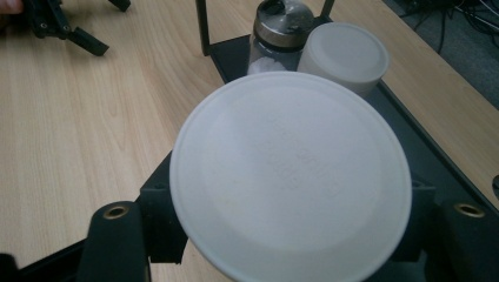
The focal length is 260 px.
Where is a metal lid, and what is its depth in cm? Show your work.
Position in the image: (283, 26)
Endpoints: (254, 24), (312, 24)
Apparent size = 312 - 254 = 58 px
Real size ≈ 5.1 cm
Distance from the camera = focal length · real size / apparent size = 260 · 5.1 / 58 = 22.9 cm
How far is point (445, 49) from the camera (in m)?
1.351
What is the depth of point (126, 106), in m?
0.305
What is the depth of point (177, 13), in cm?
38.8
